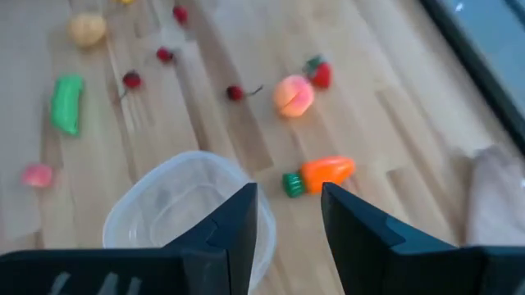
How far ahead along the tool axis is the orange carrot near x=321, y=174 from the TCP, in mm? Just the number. 199
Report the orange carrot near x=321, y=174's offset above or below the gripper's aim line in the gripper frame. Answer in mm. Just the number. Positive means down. 88
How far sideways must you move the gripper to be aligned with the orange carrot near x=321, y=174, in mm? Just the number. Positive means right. 56
